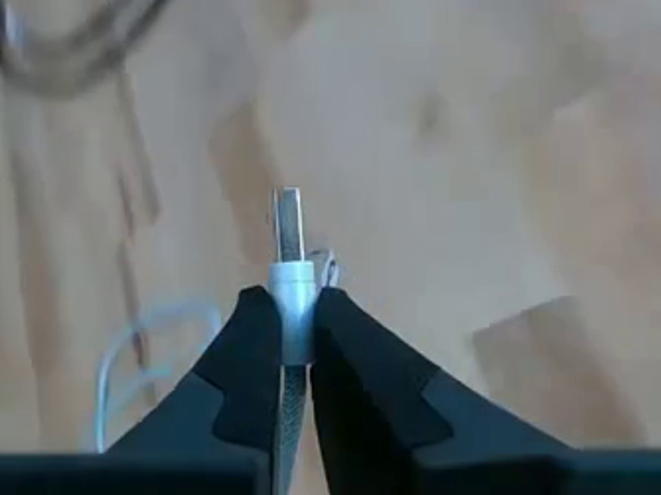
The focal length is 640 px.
How much distance lies between the spot at 308,148 and the USB plug at pixel 291,257, point to point?
A: 12.2 centimeters B: 22.1 centimeters C: 6.7 centimeters

B: 22.1 centimeters

Need to know the nearer one: the spot at 109,423 or the USB plug at pixel 291,257.
A: the USB plug at pixel 291,257 B: the spot at 109,423

A: the USB plug at pixel 291,257

I need to know which is nearer the camera, the spot at 308,148 or the spot at 46,361.
A: the spot at 46,361 B: the spot at 308,148

B: the spot at 308,148

From this vantage point, how far off is the spot at 581,259?
A: 25.8 centimeters B: 4.7 centimeters C: 8.3 centimeters D: 14.6 centimeters

A: 25.8 centimeters

Is it the spot at 551,326 or the spot at 64,221 that's farther from the camera?
A: the spot at 551,326 B: the spot at 64,221

B: the spot at 64,221

What is the depth value of the spot at 364,424?
A: 7.3 centimeters B: 4.4 centimeters

A: 7.3 centimeters

